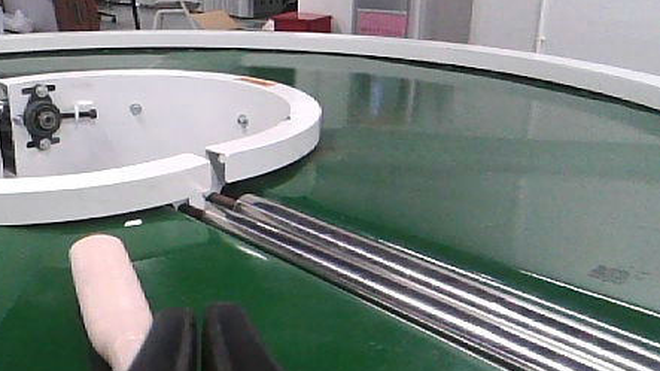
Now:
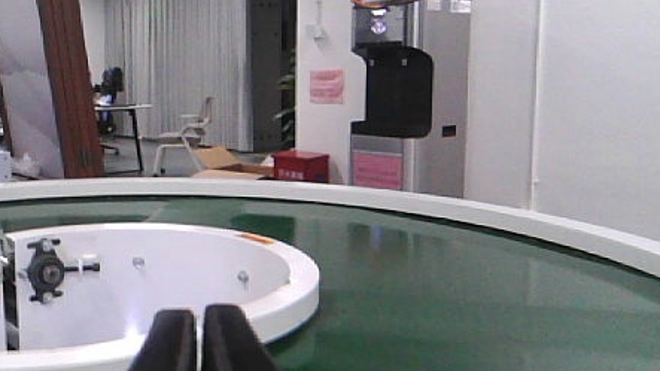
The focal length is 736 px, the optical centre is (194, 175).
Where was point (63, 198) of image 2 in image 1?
[57, 51]
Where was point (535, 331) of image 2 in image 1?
[537, 161]
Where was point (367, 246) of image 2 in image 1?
[368, 91]
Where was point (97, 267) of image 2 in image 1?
[94, 113]
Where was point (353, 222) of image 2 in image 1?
[355, 71]
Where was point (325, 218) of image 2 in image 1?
[327, 67]
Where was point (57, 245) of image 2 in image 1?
[52, 90]
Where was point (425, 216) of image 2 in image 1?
[429, 63]
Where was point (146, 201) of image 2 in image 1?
[143, 54]
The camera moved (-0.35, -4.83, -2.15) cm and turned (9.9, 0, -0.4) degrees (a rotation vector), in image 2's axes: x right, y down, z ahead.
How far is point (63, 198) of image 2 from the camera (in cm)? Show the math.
In image 1: (57, 51)
Lens distortion: small
With the camera's turn undone = (57, 51) rotated by (-9.9, 0, 0.4) degrees = (59, 178)
Shift in y = 178 - 198 = -20 px
Pixels from centre = 178 - 175 = 3 px
Depth = (focal length * move down - pixels from centre * move ahead) / shift = (736 * (-4.83) - 3 * (-2.15)) / (-20) = (-3554.88 - (-6.45)) / (-20) = -3548.43 / (-20) = 177.4 cm
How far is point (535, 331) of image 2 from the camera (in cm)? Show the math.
In image 1: (537, 161)
Lens distortion: small
With the camera's turn undone = (537, 161) rotated by (-9.9, 0, 0.4) degrees = (541, 292)
Shift in y = 292 - 331 = -39 px
Pixels from centre = 292 - 175 = 117 px
Depth = (focal length * move down - pixels from centre * move ahead) / shift = (736 * (-4.83) - 117 * (-2.15)) / (-39) = (-3554.88 - (-251.55)) / (-39) = -3303.33 / (-39) = 84.7 cm
